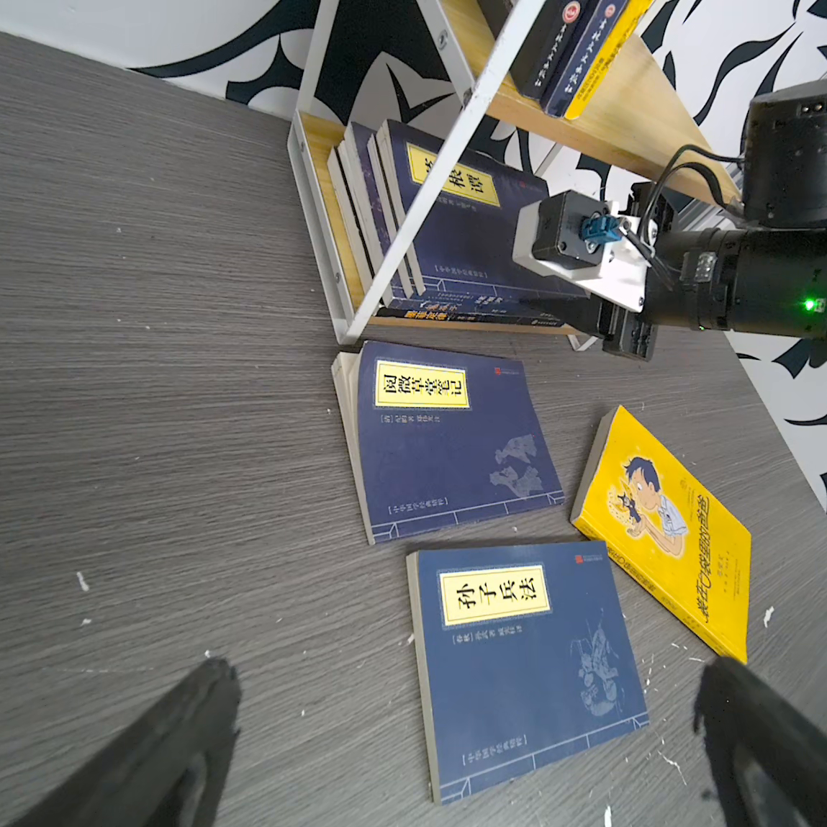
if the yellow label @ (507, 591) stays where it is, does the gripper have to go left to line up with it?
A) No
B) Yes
A
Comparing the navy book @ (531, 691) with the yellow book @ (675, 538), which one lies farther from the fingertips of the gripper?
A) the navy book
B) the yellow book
B
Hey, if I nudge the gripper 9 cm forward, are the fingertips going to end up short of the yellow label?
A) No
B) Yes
B
